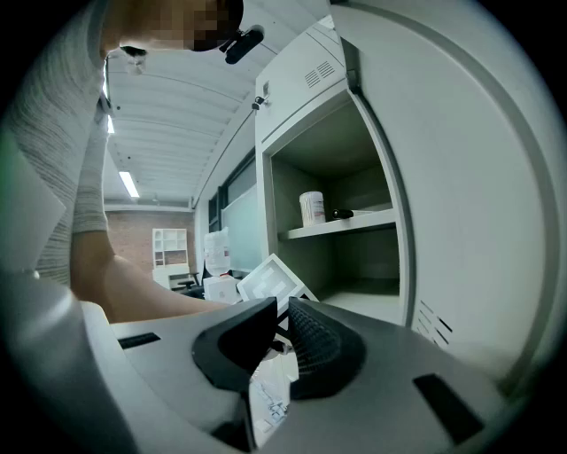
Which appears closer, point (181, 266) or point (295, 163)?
point (295, 163)

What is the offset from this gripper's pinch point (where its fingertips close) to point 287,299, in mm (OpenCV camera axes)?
(11, 14, 15)

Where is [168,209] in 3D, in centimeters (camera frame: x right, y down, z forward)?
(-340.2, -59.9, 325.8)

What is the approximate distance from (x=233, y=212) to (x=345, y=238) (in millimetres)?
2235

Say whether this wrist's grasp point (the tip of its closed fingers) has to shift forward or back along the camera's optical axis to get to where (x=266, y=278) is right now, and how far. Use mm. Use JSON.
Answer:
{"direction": "forward", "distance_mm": 43}

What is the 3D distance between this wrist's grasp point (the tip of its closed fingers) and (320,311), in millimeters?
42

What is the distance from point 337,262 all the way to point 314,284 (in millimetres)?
211

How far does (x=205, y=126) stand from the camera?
153.0cm

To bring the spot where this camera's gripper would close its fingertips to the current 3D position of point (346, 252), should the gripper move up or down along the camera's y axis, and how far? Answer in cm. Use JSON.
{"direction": "down", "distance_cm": 4.7}

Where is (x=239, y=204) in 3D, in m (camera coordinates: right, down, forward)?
(-0.756, -0.439, 2.235)

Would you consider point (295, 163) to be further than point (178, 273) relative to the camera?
No

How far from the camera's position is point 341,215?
219mm

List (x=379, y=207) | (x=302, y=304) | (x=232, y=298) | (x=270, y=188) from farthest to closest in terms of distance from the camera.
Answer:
(x=232, y=298), (x=379, y=207), (x=270, y=188), (x=302, y=304)

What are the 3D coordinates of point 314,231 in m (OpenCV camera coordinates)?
(0.065, 0.004, 0.274)

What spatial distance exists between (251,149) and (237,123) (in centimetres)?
47.4

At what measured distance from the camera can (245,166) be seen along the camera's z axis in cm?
218.2

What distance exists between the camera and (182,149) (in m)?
1.82

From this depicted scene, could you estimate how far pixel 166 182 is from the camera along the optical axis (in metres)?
2.54

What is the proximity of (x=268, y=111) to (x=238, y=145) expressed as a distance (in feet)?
6.17

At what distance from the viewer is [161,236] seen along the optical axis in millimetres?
3086

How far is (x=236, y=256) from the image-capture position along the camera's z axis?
7.691ft

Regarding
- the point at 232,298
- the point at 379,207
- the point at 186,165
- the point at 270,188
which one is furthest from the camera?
the point at 186,165

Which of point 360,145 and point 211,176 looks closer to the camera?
point 360,145

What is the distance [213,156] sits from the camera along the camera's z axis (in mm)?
2106

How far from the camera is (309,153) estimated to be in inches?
14.74

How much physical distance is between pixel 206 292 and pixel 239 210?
1.44 meters

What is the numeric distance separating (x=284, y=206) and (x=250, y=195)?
1.71 meters
